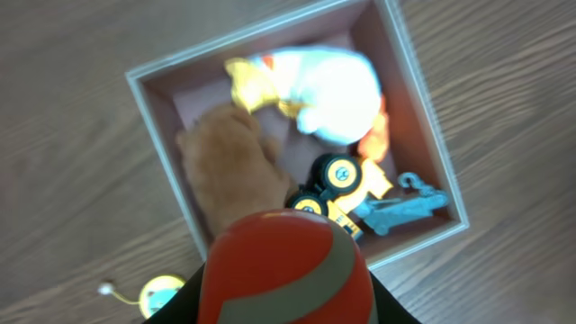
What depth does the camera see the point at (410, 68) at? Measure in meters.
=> about 0.217 meters
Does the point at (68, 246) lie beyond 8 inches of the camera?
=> yes
